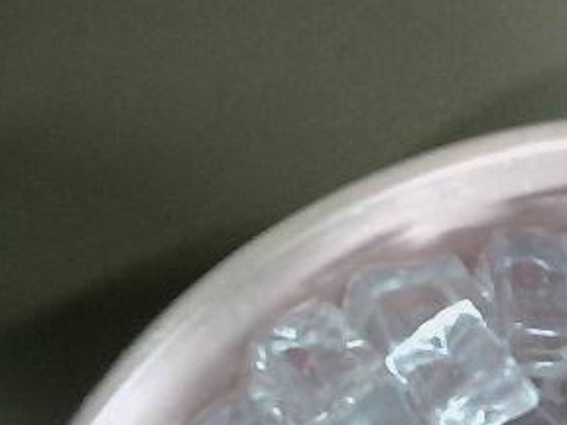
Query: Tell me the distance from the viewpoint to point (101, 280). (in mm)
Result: 232 mm
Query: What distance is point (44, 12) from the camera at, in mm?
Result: 232 mm
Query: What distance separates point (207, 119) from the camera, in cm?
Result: 22.7 cm
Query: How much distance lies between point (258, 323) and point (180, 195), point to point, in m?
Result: 0.069 m
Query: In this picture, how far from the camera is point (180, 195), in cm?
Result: 22.9 cm
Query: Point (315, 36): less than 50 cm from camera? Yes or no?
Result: yes
